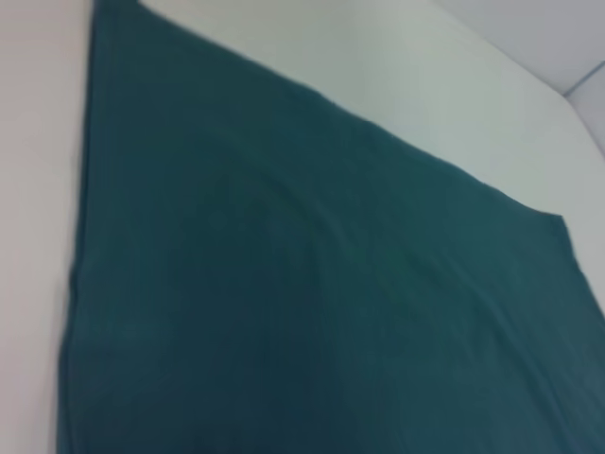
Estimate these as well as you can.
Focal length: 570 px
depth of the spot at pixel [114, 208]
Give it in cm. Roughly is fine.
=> Approximately 29 cm.
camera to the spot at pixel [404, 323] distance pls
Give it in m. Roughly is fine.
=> 0.38 m from the camera.
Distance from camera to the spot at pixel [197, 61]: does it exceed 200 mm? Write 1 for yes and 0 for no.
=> 1
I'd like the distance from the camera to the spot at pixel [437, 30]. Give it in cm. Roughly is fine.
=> 80 cm from the camera.
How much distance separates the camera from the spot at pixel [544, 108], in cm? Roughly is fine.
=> Looks like 91 cm.
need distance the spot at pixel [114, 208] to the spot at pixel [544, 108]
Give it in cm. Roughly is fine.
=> Roughly 80 cm in a straight line.
